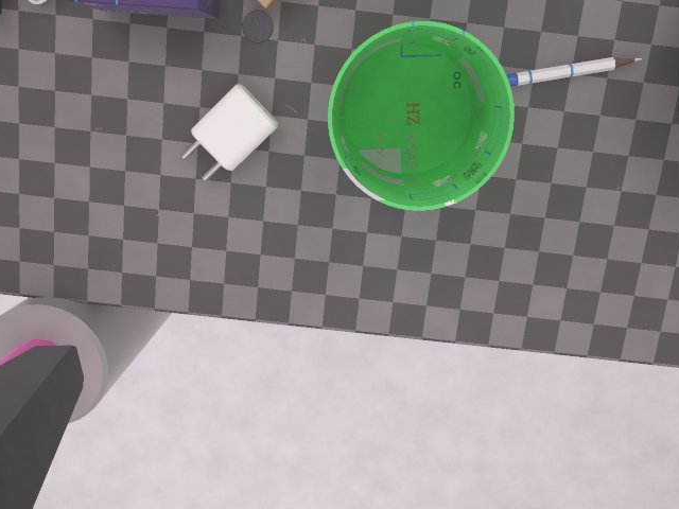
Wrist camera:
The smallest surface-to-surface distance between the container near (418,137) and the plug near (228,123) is 0.041 m.
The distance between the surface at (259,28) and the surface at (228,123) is 0.064 m.
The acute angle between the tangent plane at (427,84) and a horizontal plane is 0 degrees.
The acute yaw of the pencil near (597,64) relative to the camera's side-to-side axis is 9 degrees.
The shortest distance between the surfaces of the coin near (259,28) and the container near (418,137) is 0.057 m.
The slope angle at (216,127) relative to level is 0 degrees.
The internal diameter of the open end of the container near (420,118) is 0.089 m.
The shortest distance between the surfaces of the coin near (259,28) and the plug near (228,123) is 0.028 m.
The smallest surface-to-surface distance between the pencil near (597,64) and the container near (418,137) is 0.021 m.
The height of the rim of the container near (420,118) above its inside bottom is 0.099 m.
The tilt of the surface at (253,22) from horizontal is 0 degrees.
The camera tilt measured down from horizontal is 76 degrees.
